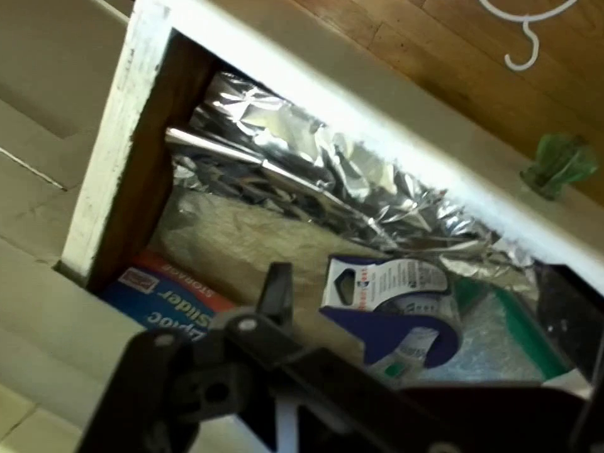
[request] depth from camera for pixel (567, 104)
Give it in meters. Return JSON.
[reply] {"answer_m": 0.834}
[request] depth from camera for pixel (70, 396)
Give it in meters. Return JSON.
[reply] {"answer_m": 0.237}
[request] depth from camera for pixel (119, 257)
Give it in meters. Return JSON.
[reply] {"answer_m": 0.344}
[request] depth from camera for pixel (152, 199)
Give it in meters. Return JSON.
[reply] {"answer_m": 0.347}
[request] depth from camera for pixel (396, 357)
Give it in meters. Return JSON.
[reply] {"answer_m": 0.297}
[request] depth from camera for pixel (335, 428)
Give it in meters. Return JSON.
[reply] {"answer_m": 0.081}
